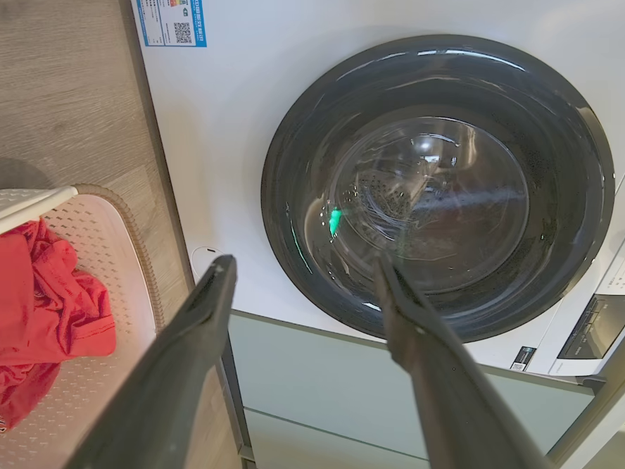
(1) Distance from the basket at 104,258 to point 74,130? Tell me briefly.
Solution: ~7.5 inches
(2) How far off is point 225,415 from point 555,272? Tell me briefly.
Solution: Just about 41.2 inches.
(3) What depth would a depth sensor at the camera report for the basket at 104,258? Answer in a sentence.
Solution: Its depth is about 17.3 inches.
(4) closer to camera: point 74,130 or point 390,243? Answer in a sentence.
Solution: I'd say point 74,130.
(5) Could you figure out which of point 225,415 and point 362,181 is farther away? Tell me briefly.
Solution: Point 225,415, by depth.
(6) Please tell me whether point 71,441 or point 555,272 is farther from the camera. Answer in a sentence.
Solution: Point 555,272 is further away.
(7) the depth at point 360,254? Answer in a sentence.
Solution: The depth is 23.6 inches.
